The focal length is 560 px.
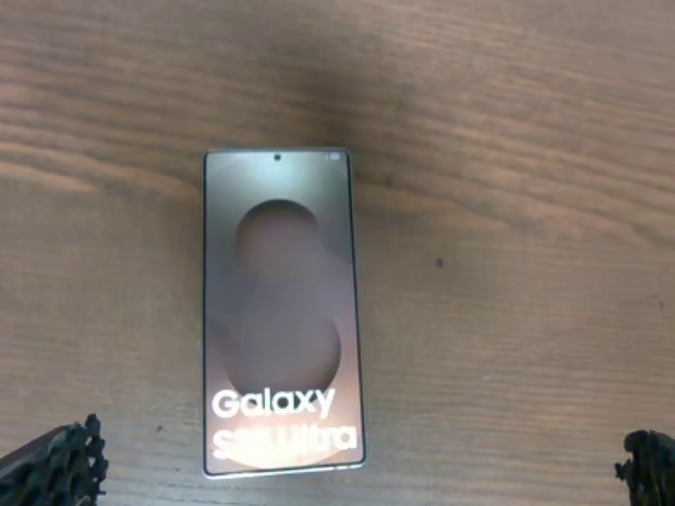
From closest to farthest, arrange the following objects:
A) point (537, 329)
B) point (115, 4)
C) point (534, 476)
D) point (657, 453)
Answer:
point (657, 453)
point (534, 476)
point (537, 329)
point (115, 4)

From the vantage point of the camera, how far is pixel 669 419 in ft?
0.965

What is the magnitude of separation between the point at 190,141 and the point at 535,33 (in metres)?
0.224

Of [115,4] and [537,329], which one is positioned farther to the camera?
[115,4]

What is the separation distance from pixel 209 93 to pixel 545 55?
0.208m

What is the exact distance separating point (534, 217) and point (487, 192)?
1.22 inches

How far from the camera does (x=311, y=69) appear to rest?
1.063ft

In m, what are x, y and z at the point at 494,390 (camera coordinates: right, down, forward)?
(0.084, 0.073, 0.289)

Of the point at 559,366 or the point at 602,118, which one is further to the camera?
the point at 602,118

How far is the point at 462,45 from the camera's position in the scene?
1.114ft

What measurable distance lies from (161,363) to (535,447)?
7.72 inches

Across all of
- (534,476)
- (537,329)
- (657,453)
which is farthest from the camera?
(537,329)

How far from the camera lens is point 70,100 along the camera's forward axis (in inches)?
11.97

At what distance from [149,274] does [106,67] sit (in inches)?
4.64

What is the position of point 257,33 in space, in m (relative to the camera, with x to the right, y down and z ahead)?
(-0.046, -0.126, 0.326)

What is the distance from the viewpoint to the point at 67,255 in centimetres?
28.4

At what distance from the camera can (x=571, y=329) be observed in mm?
302

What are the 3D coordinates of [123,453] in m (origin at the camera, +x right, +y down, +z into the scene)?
(-0.099, 0.094, 0.264)

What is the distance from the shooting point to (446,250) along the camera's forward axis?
30.5cm

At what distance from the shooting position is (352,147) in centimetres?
31.5

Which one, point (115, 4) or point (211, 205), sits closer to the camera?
point (211, 205)

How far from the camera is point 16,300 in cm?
27.6

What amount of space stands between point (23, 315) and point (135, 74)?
5.45 inches
